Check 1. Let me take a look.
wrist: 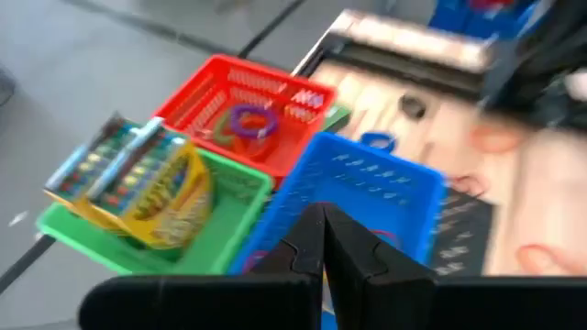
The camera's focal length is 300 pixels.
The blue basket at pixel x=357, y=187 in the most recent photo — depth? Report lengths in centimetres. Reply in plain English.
Its depth is about 28.7cm.
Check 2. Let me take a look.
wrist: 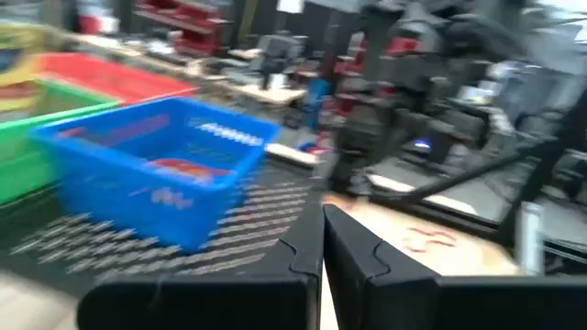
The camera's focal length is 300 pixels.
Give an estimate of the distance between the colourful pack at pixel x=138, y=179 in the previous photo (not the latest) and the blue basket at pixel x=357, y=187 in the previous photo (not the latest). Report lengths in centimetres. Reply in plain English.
Somewhere around 18.8cm.
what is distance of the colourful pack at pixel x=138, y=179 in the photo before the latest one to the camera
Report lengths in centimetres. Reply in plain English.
Estimated at 19.5cm.
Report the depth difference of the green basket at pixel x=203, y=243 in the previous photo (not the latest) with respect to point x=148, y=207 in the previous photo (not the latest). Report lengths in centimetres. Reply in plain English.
Approximately 7.1cm.
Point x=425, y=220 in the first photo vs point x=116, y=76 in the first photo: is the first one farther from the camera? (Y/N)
N
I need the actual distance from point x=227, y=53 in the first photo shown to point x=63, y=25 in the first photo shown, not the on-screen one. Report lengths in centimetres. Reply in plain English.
My estimate is 149.9cm.
